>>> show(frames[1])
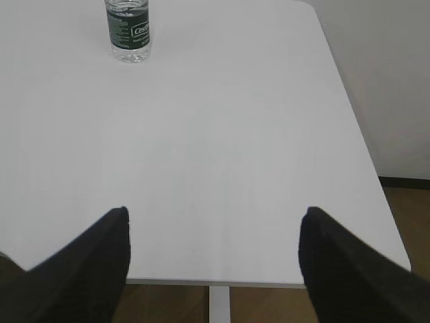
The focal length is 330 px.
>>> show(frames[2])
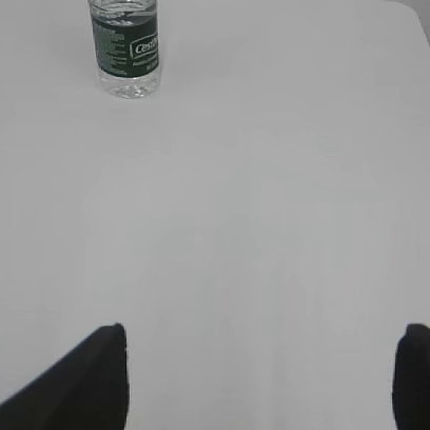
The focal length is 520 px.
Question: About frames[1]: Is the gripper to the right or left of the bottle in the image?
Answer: Right

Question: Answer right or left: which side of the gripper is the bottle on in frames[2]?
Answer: Left

